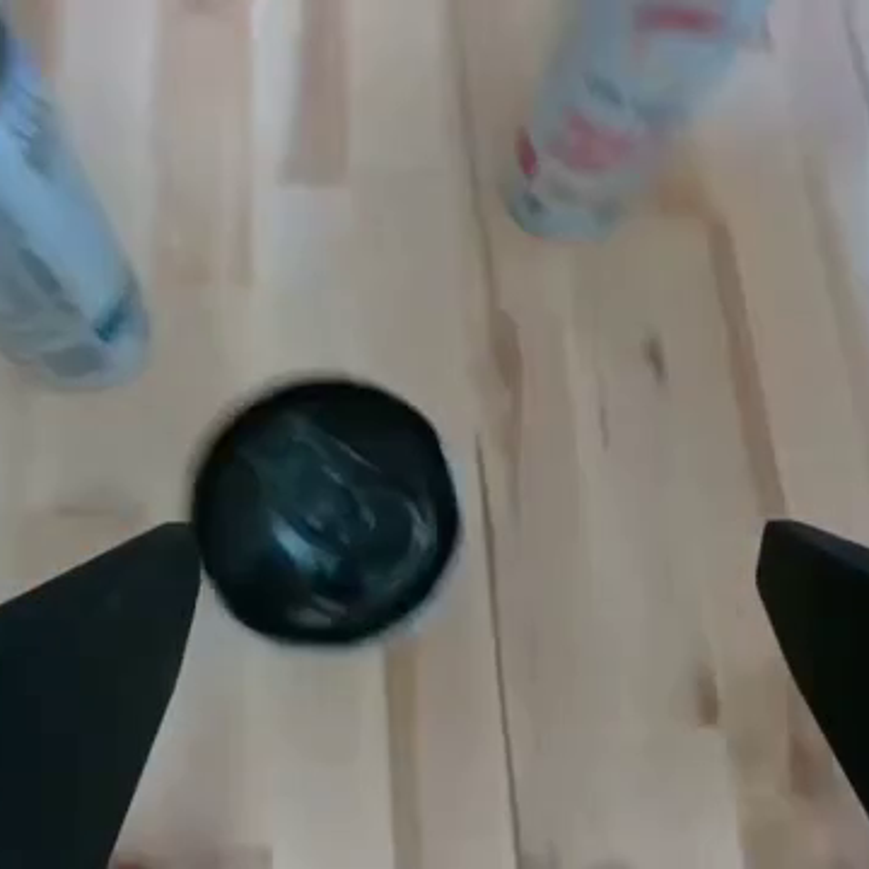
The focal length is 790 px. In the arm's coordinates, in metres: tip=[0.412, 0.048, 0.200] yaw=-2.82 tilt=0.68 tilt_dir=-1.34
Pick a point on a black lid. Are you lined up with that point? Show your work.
Black lid: pixel (322, 498)
Going straight down, the gripper lands at: (413, 642)
Gap right in the picture ≈ -0.028 m
Gap up in the picture ≈ 0.020 m
Picture right, in the arm's axes = (cos(yaw), sin(yaw)) = (cos(-2.82), sin(-2.82)) = (-0.949, -0.316)
Picture up, in the arm's axes = (-sin(yaw), cos(yaw)) = (0.316, -0.949)
Move = gap right * picture right + gap up * picture up = -0.028 * (-0.949, -0.316) + 0.020 * (0.316, -0.949) = (0.033, -0.010) m
New position = tip + move = (0.412, 0.048) + (0.033, -0.010) = (0.445, 0.038) m
Length of the move = sqrt(0.033^2 + (-0.010)^2) = 0.034 m
Lined up (within 0.02 m)? 0.034 >= 0.02, so no
